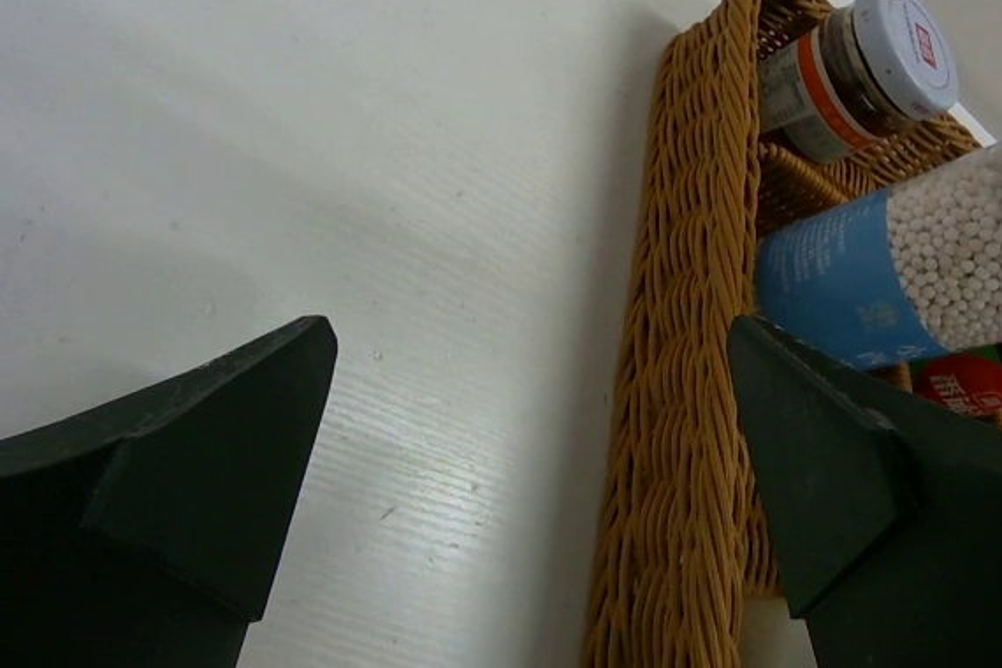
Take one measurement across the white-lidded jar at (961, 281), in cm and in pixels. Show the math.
True size ≈ 5.5 cm
Endpoints: (928, 173), (980, 344)
Apparent size = √((980 - 928)² + (344 - 173)²) = 179 px
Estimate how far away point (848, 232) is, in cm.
22.7
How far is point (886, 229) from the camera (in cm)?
21.5
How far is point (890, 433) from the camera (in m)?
0.080
